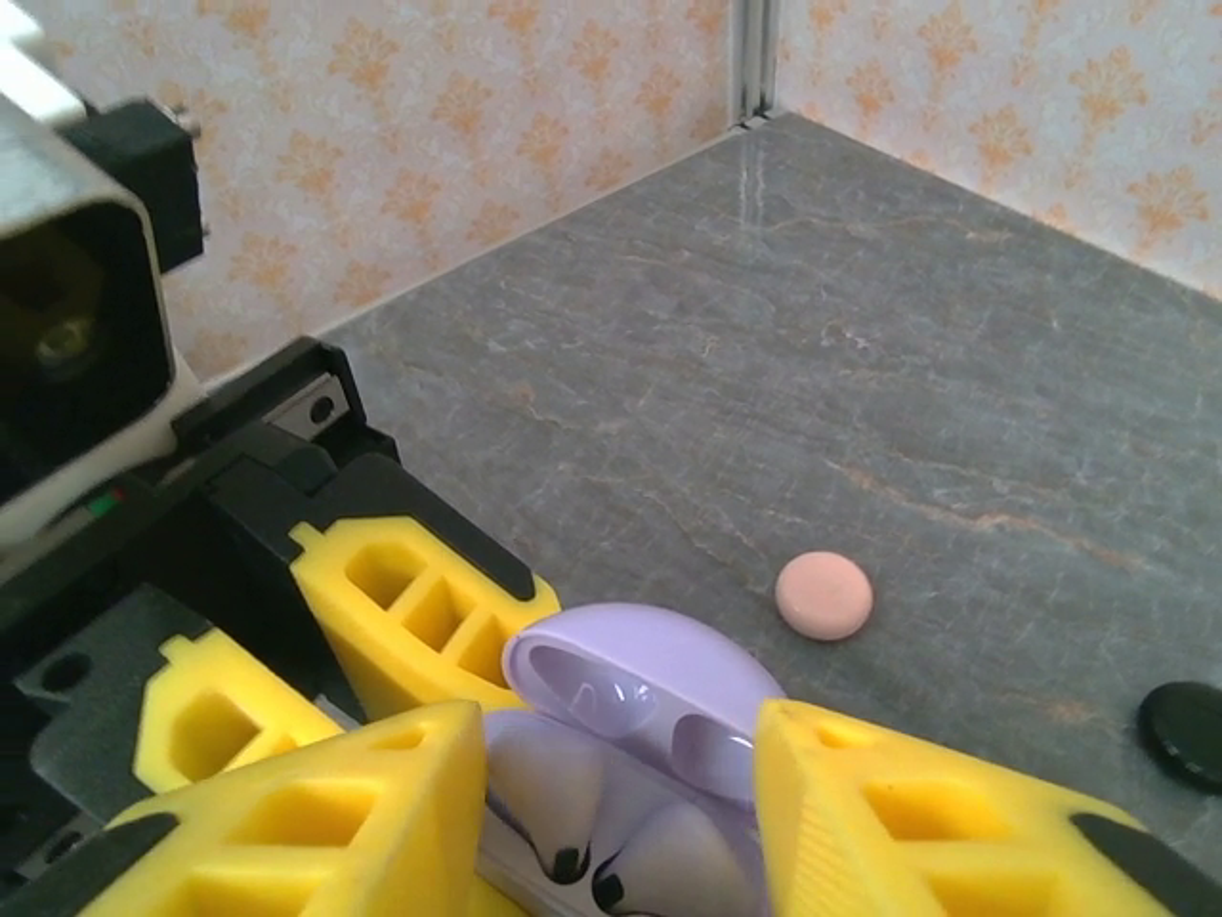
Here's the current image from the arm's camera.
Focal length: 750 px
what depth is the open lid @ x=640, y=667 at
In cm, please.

9.7 cm

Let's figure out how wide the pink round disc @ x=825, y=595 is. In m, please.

0.051 m

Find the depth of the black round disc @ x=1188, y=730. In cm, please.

32.7 cm

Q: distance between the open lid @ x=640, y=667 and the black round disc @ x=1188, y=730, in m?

0.353 m

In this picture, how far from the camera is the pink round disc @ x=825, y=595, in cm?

38.8 cm

